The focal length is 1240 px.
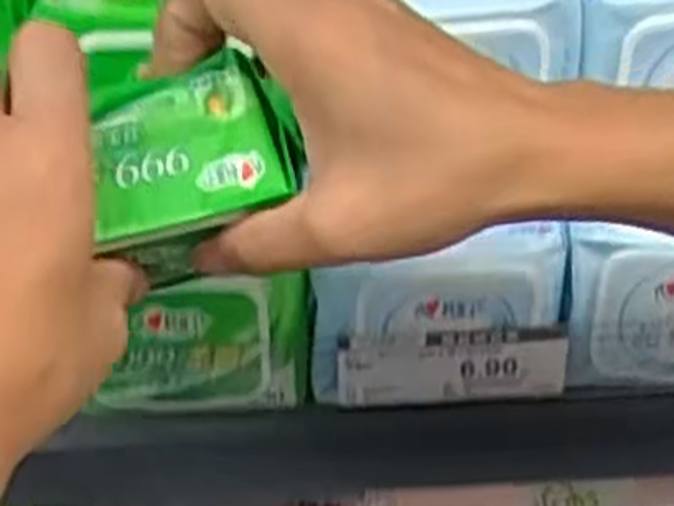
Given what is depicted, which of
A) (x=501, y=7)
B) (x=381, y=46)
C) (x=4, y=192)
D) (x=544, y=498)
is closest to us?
(x=4, y=192)

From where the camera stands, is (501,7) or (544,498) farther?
(544,498)

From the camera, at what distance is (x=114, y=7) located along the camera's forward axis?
1.744ft

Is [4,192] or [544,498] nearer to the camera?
[4,192]

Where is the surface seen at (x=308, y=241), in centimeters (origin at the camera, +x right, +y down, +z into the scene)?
(-0.8, -0.3, 38.1)

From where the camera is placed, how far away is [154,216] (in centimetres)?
39.0

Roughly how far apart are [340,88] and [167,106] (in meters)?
0.06

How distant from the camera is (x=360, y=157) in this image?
0.38 m

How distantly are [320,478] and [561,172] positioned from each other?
227 mm

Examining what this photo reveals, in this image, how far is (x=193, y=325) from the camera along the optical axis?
0.52 m

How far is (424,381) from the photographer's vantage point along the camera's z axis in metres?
0.54

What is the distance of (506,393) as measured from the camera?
54.7 centimetres

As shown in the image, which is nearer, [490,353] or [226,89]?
[226,89]

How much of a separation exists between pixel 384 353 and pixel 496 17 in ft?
0.48

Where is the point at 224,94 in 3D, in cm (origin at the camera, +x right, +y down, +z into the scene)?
(-3.5, -5.0, 39.8)

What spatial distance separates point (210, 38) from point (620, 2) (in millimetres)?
208

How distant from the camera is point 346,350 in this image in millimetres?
531

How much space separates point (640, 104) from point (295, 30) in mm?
110

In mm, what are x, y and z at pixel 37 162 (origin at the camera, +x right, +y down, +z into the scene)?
(-81, -24, 339)

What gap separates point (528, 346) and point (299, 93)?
0.20 metres

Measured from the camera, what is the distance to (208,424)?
54.4 cm

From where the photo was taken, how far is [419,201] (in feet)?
1.25

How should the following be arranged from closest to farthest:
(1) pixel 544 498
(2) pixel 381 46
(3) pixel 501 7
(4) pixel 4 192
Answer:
(4) pixel 4 192 < (2) pixel 381 46 < (3) pixel 501 7 < (1) pixel 544 498
